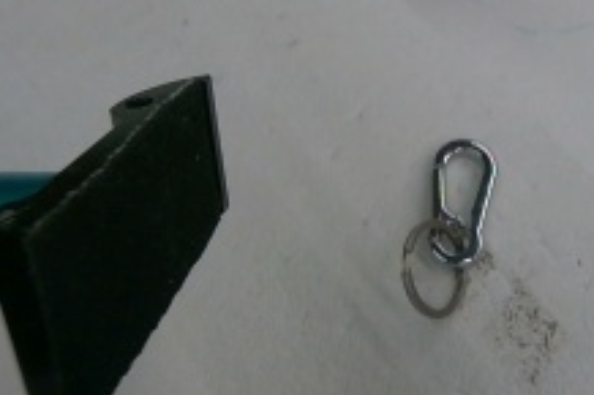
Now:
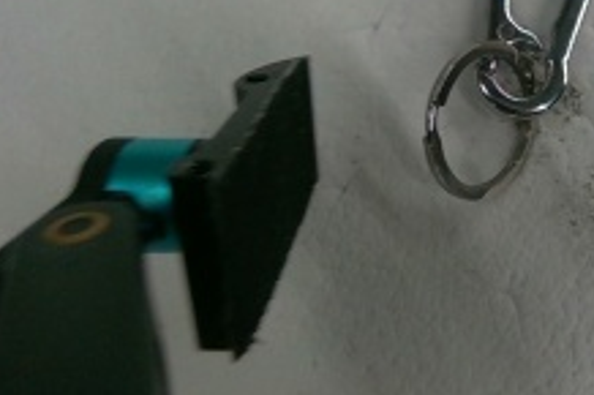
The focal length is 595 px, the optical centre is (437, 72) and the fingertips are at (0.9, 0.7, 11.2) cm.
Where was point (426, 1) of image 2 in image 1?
[395, 205]
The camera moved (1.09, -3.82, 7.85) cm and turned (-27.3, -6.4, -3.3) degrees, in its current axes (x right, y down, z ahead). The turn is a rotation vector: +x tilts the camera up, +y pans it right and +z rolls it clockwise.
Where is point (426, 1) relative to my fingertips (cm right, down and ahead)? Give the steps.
In image 1: (395, 205)
Lens distortion: small
Without the rotation = (395, 205) rotated by (27.3, 6.4, 3.3) degrees = (463, -85)
Disparity in y = -85 - 1 = -86 px
Pixels from centre = -85 - 72 = -157 px
Depth = (focal length * move down - pixels from centre * move ahead) / disparity = (595 * (-3.82) - (-157) * 7.85) / (-86) = (-2272.9 - (-1232.45)) / (-86) = -1040.45 / (-86) = 12.1 cm
Right of the camera = (x - centre x) * depth / focal length = (426 - 437) * 12.1 / 595 = -0.2 cm
Down from the camera = (y - centre y) * depth / focal length = (1 - 72) * 12.1 / 595 = -1.4 cm
From the fingertips = (right, down, depth) - fingertips = (-0.2, -1.4, 12.1) - (0.9, 0.7, 11.2) = (-1.1, -2.1, 0.9) cm
Between the fingers? maybe
